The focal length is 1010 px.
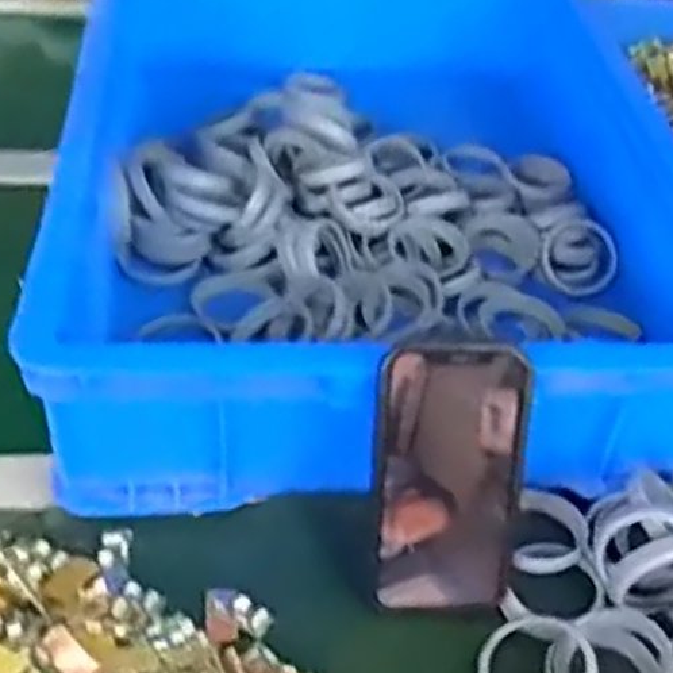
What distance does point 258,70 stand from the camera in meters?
1.011

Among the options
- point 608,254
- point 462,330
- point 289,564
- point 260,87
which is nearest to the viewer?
point 289,564

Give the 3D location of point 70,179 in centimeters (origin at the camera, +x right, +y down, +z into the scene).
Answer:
(-16.6, -9.8, 64.3)

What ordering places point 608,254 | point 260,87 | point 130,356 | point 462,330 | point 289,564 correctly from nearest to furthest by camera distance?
point 130,356, point 289,564, point 462,330, point 608,254, point 260,87

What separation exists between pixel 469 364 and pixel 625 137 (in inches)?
13.86

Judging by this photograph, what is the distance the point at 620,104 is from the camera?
0.765 m

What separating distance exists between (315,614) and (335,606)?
0.038 feet

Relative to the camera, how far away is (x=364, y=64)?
1.051 metres

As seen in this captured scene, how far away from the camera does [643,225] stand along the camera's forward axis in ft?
2.405

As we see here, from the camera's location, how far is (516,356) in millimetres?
495

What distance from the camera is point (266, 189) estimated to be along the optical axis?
72.8 centimetres

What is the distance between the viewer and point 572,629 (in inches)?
19.96

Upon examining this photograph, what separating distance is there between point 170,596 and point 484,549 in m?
0.169

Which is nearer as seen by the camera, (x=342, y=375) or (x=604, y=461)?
(x=342, y=375)

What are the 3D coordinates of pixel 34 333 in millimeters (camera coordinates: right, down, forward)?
(-147, -1, 499)

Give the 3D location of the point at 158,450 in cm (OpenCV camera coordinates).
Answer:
(-9.6, 6.2, 54.5)

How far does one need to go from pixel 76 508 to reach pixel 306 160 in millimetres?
372

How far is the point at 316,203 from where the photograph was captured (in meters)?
0.759

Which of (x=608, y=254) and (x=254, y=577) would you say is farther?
(x=608, y=254)

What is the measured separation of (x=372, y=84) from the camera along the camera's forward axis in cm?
106.2

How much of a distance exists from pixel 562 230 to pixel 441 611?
1.130 ft

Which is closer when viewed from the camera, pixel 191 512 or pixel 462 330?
pixel 191 512

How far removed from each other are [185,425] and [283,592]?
0.338ft
